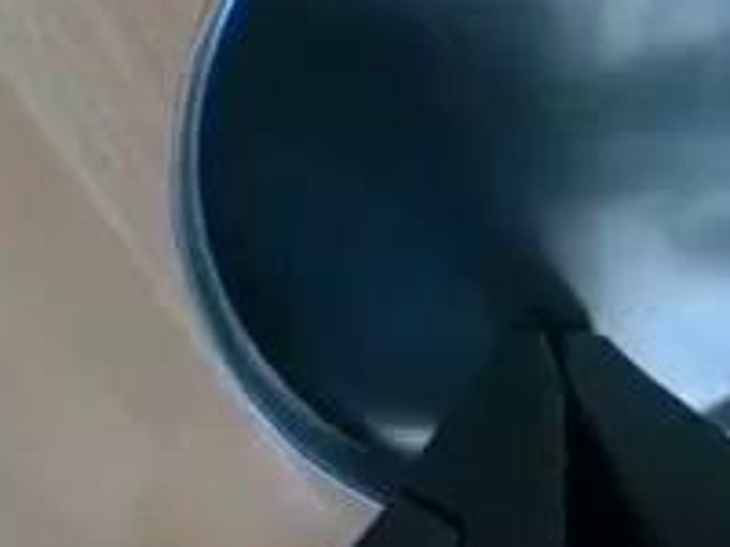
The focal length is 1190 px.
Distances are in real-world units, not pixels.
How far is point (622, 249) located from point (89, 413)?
10.65 inches

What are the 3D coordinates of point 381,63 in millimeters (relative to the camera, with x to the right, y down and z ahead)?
(2, -19, 108)

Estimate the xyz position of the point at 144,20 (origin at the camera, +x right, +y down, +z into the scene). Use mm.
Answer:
(-35, -40, 186)

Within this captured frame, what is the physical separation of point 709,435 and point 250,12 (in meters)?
0.054

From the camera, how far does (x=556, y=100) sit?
4.36 inches

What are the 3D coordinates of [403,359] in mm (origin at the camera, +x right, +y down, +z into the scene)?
(4, 8, 117)

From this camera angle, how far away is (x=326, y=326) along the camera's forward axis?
11.6 cm

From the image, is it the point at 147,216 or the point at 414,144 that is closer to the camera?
the point at 414,144

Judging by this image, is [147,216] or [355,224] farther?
[147,216]

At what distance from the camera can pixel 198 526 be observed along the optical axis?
0.375 m

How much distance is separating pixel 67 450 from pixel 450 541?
312mm

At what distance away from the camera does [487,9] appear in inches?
4.22

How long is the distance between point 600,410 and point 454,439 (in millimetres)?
12

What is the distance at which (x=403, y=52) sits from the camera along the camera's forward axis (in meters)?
0.108

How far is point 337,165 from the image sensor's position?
11.1 cm

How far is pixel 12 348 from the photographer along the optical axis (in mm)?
352

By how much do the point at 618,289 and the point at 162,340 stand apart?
25.4 centimetres

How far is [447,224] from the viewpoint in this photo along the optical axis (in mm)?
114

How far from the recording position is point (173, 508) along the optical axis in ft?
1.223
